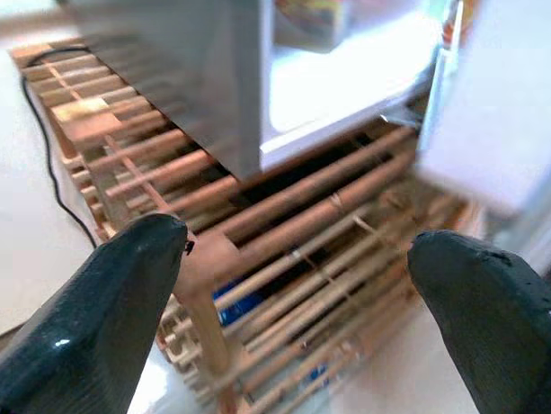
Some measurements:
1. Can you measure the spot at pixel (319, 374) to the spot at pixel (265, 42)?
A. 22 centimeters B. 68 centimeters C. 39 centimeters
B
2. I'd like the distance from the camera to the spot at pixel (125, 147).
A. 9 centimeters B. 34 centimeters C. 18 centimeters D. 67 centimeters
B
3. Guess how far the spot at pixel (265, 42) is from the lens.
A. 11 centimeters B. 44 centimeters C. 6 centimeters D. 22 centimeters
D
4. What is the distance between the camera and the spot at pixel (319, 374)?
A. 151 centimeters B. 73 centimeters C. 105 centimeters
B
